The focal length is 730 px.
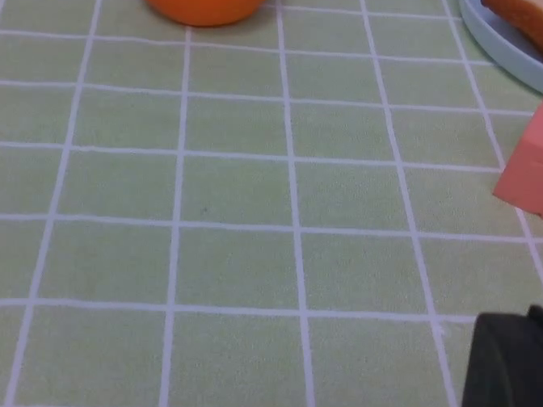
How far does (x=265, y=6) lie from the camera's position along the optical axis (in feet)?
1.219

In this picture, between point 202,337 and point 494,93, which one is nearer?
point 202,337

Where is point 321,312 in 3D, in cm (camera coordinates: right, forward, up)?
(1.7, 24.7, -3.6)

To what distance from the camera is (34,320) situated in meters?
0.230

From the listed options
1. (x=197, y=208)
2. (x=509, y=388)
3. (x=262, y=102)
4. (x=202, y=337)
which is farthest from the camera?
(x=262, y=102)

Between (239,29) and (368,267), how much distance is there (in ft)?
0.493

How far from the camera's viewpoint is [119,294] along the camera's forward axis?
0.791 ft

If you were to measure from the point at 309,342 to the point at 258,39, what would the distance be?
0.169m

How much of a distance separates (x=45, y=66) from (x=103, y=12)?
5.0cm

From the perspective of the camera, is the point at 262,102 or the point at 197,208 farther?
the point at 262,102

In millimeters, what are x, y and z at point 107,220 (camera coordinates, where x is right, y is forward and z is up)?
(-59, 262, -6)

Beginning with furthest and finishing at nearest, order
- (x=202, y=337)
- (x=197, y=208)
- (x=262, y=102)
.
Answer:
(x=262, y=102) → (x=197, y=208) → (x=202, y=337)

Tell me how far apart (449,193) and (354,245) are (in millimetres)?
52

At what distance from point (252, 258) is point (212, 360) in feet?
0.142

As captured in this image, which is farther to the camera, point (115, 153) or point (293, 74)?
point (293, 74)

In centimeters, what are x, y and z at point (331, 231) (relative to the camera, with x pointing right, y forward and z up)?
(2.2, 27.2, -1.0)

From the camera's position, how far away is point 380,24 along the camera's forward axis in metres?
0.372

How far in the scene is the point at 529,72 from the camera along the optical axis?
0.337m

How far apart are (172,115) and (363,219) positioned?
3.62 inches

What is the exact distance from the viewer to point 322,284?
25.5 cm

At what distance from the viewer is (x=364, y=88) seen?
0.334 m

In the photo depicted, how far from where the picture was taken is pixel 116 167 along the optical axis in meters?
0.281

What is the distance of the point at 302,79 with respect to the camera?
0.333 metres
